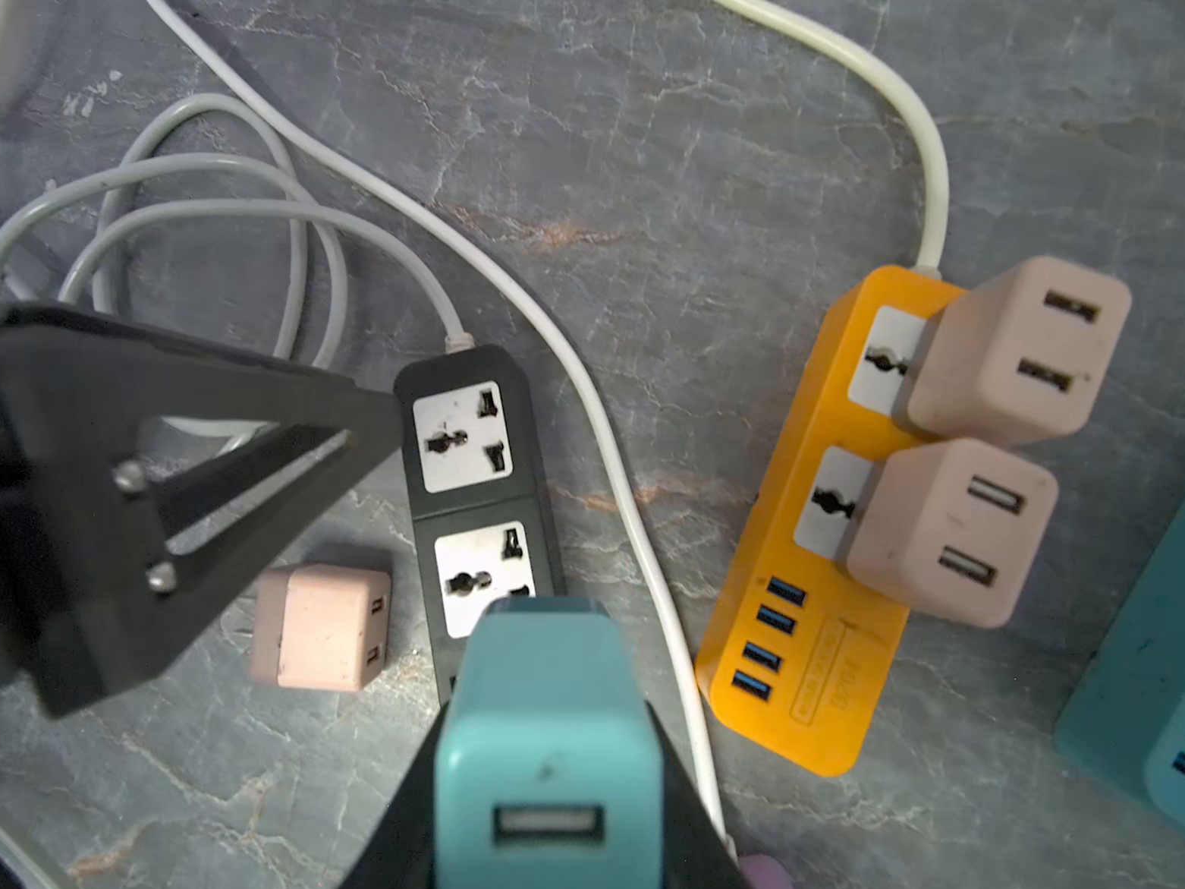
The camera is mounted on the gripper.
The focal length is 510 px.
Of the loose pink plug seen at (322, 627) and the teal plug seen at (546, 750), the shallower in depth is the teal plug.
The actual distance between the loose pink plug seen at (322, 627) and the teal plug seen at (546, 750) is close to 17cm.
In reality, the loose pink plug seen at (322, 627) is 5cm wide.
